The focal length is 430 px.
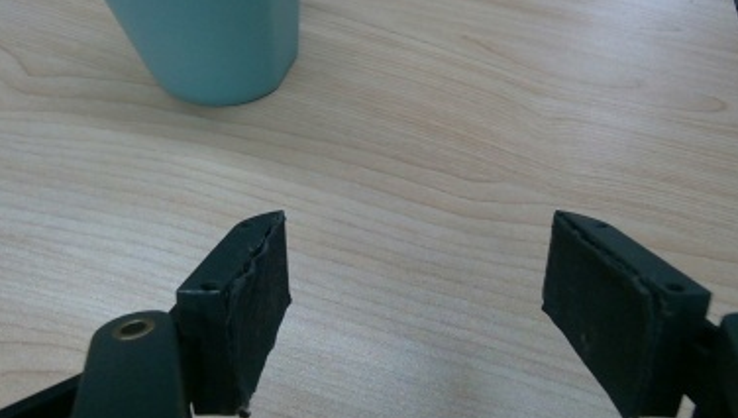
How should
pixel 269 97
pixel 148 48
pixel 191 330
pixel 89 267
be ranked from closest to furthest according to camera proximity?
pixel 191 330 < pixel 89 267 < pixel 148 48 < pixel 269 97

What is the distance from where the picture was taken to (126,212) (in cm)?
16.5

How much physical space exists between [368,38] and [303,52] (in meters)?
0.036

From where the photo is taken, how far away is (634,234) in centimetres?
16.8

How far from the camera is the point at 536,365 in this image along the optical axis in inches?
5.45

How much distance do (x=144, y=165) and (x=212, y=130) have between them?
1.24 inches

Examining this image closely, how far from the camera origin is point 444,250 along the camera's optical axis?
161 millimetres

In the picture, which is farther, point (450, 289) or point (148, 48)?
point (148, 48)

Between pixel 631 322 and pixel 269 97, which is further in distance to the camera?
pixel 269 97

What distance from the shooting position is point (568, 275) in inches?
3.56

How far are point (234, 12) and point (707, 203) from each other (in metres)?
0.209

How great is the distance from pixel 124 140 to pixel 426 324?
14.7 centimetres

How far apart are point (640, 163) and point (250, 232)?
18.1 centimetres

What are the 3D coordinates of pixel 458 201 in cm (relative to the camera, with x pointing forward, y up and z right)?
(17.4, 0.3, 3.7)

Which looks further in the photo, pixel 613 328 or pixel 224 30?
pixel 224 30

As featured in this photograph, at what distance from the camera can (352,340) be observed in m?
0.141

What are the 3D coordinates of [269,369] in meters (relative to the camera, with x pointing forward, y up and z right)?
(0.135, -0.051, -0.031)

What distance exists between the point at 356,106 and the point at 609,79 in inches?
5.34

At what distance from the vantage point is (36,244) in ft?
0.510

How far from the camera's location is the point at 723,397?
0.191 feet

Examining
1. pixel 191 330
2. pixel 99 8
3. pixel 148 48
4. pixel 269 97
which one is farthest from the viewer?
pixel 99 8

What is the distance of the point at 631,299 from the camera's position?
70mm

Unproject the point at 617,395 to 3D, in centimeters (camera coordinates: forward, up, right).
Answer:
(7.4, -3.3, 4.4)
